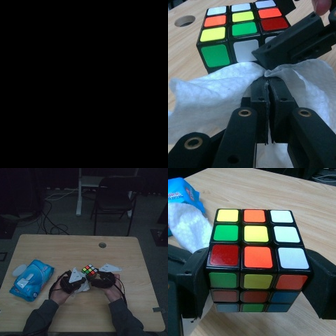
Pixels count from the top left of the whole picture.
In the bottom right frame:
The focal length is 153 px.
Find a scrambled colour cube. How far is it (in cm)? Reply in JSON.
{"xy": [255, 262], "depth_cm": 7.0}
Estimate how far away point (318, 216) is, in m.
0.294
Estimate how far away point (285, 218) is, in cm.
9.1
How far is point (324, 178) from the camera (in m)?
1.653
